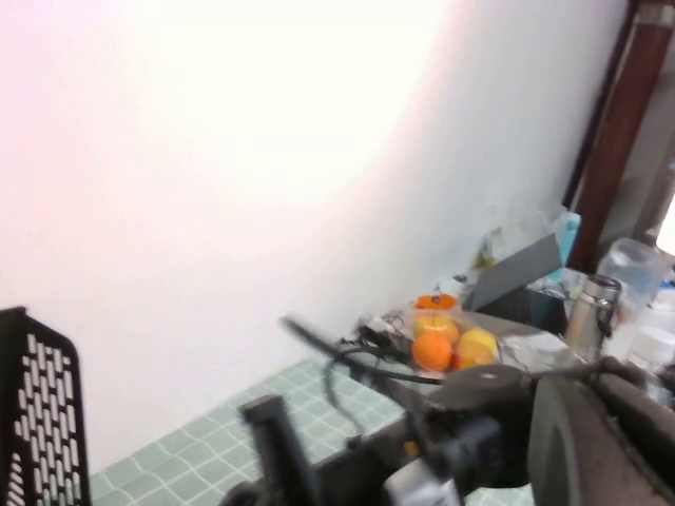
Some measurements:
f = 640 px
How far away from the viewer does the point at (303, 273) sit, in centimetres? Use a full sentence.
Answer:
Relative to the camera, the point at (303, 273) sits at a depth of 107.5 cm.
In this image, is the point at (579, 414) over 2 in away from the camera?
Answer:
yes
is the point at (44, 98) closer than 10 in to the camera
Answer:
no
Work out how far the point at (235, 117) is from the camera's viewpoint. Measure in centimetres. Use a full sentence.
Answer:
The point at (235, 117) is at a depth of 81.7 cm.
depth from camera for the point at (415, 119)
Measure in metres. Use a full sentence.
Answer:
The distance between the lens and the point at (415, 119) is 1.207 m.
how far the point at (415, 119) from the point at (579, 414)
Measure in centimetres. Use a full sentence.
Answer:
The 3D distance between the point at (415, 119) and the point at (579, 414) comes to 115.2 cm.
